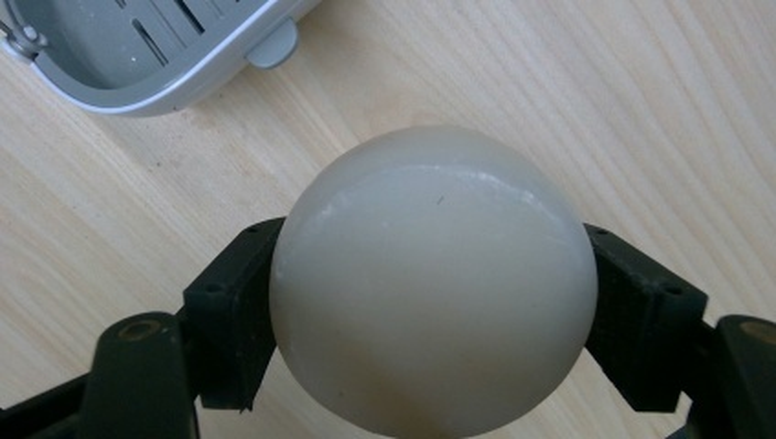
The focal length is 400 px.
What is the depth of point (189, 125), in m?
0.18
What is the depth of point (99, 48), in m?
0.14
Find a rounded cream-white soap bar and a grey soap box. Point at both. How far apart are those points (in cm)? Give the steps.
Rounded cream-white soap bar: pixel (432, 288), depth ~ 7.3 cm
Grey soap box: pixel (132, 57), depth ~ 14.7 cm
Offset across the image ~ 12.6 cm
Depth offset = 14.7 - 7.3 = 7.4 cm
Distance = sqrt(offset across the image**2 + depth offset**2) = sqrt(12.6**2 + 7.4**2) = 14.6 cm
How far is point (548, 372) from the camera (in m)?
0.08
